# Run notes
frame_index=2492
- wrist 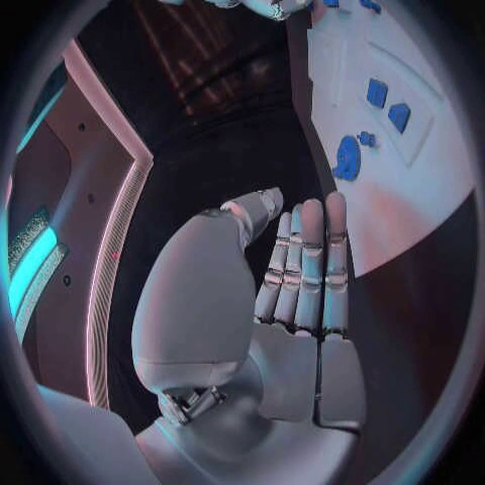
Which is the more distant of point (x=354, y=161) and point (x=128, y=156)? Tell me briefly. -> Point (x=128, y=156) lies farther out.
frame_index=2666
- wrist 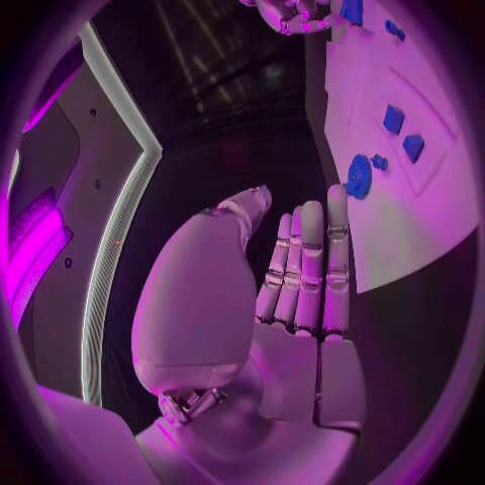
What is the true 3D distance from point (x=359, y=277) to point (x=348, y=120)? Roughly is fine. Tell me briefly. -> About 24 cm.
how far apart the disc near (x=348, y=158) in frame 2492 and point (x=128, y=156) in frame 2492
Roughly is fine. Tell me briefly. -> 199 cm or so.
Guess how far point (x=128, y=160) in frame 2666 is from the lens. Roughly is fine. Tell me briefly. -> I'd estimate 111 cm.
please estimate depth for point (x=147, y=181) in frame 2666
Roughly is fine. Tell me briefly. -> 138 cm or so.
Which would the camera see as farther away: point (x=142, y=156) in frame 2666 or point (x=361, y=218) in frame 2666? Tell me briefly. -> It's point (x=142, y=156) in frame 2666.
